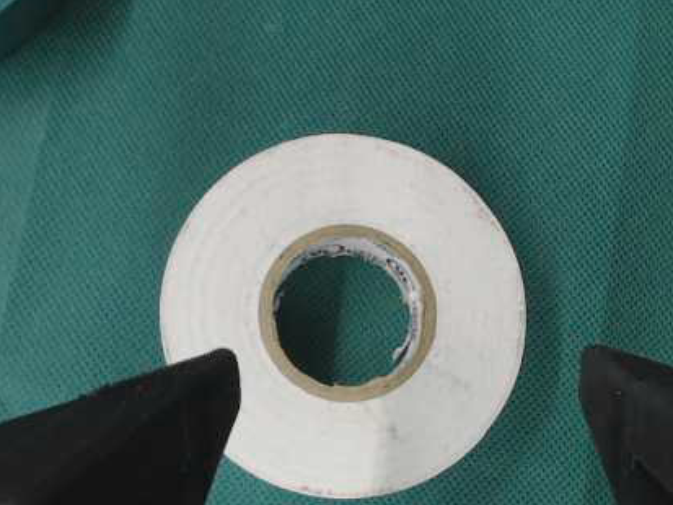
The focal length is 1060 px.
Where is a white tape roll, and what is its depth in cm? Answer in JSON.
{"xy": [370, 199], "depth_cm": 21.9}
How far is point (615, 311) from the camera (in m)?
0.244
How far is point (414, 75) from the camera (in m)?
0.244
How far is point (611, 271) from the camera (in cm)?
24.5
